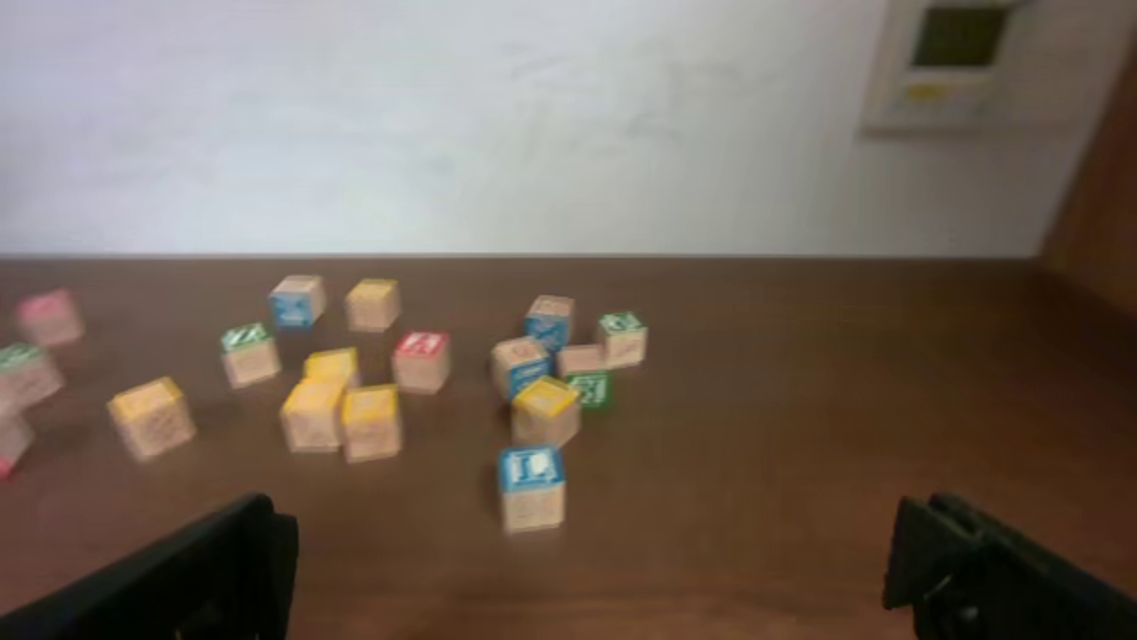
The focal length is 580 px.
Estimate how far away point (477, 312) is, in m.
0.518
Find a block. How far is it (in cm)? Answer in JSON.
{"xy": [530, 470], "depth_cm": 30.3}
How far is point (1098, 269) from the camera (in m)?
0.585
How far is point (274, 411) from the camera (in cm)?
39.1
